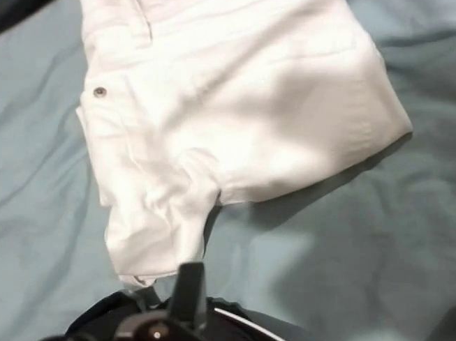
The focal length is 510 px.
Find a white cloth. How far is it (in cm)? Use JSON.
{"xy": [239, 102], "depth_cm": 38.8}
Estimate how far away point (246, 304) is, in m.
0.444
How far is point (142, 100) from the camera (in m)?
0.386
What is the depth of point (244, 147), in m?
0.384
